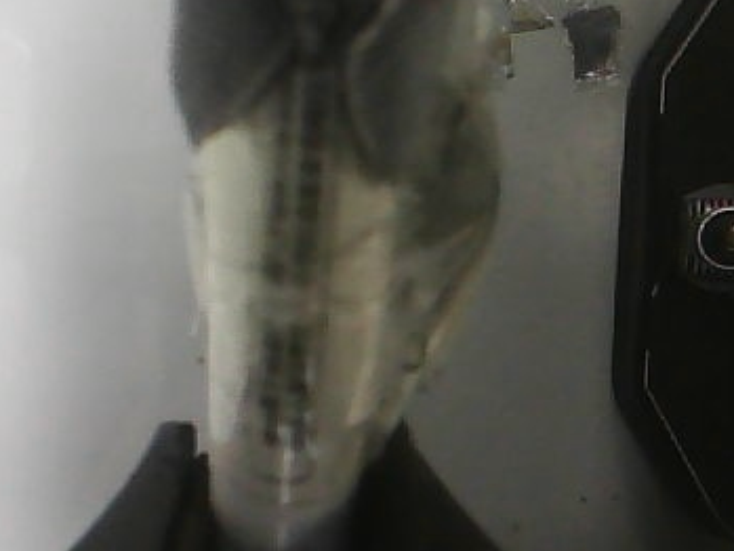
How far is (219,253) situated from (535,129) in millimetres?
972

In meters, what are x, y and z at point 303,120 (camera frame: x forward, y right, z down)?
(0.076, -0.005, -0.011)

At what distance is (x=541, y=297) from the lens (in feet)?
3.409

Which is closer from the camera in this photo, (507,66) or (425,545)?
(425,545)

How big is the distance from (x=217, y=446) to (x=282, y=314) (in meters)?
0.022

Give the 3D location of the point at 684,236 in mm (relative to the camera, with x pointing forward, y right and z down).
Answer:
(884, 262, -32)

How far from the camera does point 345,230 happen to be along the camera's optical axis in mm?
84

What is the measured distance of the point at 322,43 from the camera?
2.86 inches

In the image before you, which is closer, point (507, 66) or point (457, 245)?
point (457, 245)

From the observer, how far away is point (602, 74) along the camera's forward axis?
40.18 inches

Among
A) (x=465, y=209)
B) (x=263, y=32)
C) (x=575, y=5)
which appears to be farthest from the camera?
(x=575, y=5)

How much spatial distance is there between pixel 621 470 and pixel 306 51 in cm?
101.5

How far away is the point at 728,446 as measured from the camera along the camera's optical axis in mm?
888

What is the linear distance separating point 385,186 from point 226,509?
0.040 metres

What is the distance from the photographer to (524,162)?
1.035 metres

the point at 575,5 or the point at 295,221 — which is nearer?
the point at 295,221

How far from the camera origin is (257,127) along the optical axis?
0.077 metres

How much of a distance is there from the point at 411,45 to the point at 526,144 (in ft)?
3.203

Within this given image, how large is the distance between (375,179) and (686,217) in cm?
84.2

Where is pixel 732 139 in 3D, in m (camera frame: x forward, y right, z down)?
(0.882, 0.300, -0.112)

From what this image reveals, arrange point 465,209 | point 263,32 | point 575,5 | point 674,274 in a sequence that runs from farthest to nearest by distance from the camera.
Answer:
point 575,5 → point 674,274 → point 465,209 → point 263,32

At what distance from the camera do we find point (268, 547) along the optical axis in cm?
10.3

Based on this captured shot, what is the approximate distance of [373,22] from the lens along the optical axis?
2.86 inches
